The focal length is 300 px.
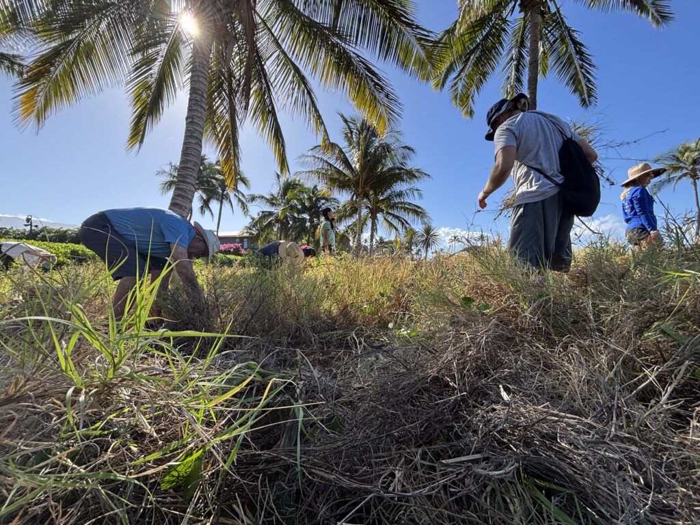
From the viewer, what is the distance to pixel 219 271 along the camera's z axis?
3.23m

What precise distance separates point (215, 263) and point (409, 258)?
89.7 inches

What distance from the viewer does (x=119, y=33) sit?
4543mm

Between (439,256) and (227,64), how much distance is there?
493 centimetres

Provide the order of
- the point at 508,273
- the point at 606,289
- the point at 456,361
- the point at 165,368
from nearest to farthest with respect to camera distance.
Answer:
1. the point at 165,368
2. the point at 456,361
3. the point at 606,289
4. the point at 508,273

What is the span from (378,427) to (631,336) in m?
0.95

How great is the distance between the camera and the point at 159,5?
4.57 metres

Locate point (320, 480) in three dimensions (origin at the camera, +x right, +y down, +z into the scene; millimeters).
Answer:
(-79, 580, 800)

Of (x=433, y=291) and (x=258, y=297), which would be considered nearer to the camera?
(x=433, y=291)

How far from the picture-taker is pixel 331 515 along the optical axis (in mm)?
748

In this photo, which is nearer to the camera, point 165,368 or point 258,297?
point 165,368

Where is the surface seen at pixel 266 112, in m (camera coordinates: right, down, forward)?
(-1.73, -3.11, 6.22)

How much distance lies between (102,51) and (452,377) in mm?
6686

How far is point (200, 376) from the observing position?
84 cm

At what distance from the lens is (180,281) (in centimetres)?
240

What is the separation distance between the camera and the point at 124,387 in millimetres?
808

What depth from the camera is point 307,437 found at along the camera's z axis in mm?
934

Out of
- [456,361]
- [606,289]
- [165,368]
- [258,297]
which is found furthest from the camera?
[258,297]

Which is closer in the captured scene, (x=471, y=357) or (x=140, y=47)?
(x=471, y=357)

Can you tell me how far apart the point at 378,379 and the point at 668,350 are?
3.27 ft

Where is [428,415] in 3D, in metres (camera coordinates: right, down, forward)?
(0.25, 0.48, 0.95)

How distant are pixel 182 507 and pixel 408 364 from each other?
33.4 inches

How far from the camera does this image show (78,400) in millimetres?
712
